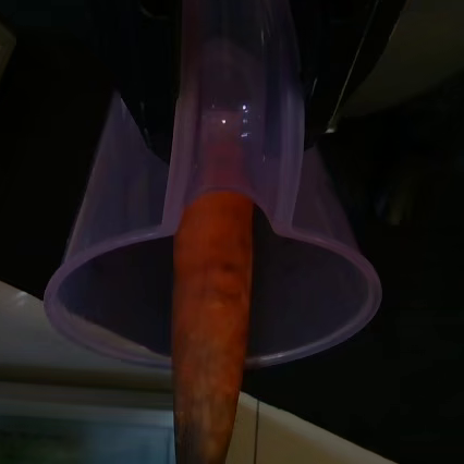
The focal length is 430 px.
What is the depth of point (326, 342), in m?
0.13
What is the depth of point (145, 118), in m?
0.08
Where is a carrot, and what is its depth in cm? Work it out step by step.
Location: (211, 322)
Endpoints: (172, 327), (248, 328)
Size in pixels = sqrt((248 - 172)^2 + (328 - 327)^2) = 76 px
Actual size ≈ 1.8 cm
Distance from the camera = focal length * actual size / size in pixels = 430 * 1.8 / 76 = 10.2 cm
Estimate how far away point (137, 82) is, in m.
0.07
